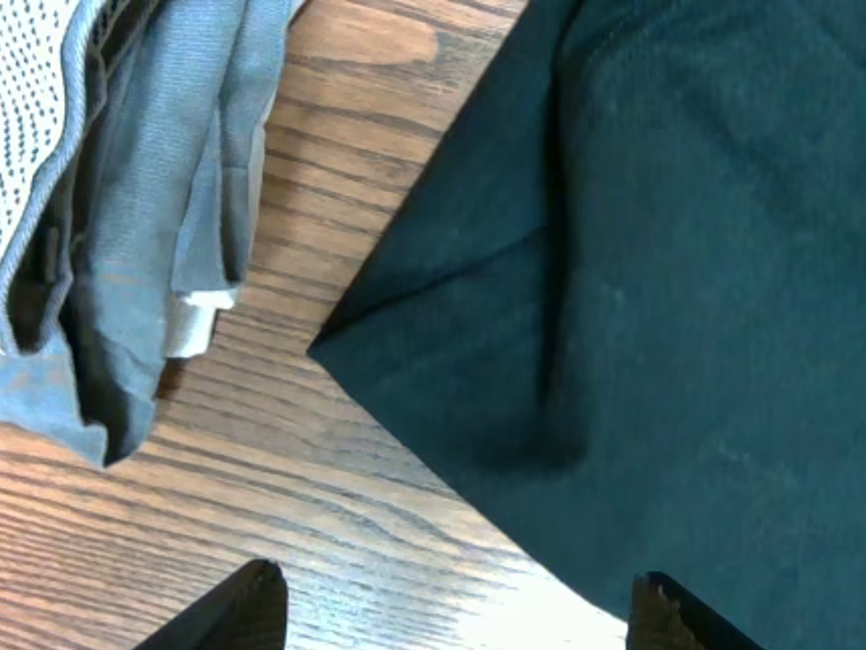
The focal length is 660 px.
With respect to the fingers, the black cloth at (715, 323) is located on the right.
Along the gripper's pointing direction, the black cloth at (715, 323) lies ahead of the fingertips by 3.7 in.
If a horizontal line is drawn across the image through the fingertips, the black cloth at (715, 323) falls above it.
